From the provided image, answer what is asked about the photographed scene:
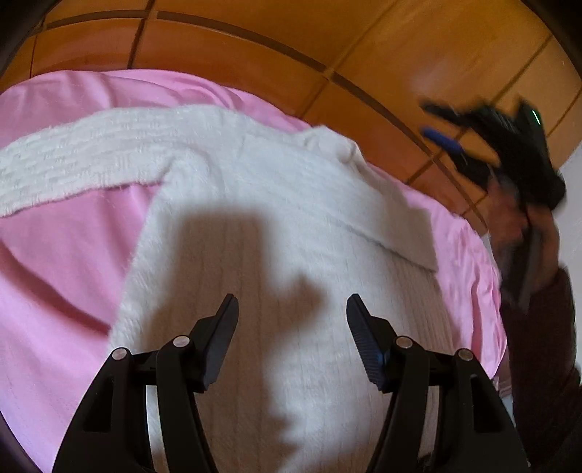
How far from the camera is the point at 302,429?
0.130 m

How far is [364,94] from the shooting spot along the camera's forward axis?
1.354 ft

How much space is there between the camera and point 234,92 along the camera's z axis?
38.4 centimetres

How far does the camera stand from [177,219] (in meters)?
0.174

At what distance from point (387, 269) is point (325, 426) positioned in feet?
0.703

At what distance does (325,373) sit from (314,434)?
0.188 ft

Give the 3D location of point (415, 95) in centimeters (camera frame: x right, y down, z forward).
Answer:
(30.7, -36.3, 39.3)

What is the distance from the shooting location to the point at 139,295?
0.127 metres

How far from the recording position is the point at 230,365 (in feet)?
0.478

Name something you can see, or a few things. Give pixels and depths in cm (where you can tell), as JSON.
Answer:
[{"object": "dark sleeve", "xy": [546, 345]}, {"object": "pink sheet", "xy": [54, 276]}, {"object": "white knit sweater", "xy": [276, 226], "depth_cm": 22.9}]

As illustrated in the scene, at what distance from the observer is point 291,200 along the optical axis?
0.849ft

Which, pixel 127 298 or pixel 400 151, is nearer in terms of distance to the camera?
pixel 127 298

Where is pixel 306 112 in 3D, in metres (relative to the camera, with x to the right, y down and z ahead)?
(0.039, -0.305, 0.455)

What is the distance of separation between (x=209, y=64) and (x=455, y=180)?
834mm

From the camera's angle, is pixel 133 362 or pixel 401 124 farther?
pixel 401 124

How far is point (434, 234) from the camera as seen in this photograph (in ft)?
1.833

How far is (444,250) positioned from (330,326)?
21.68 inches

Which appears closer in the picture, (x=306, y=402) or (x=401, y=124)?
(x=306, y=402)
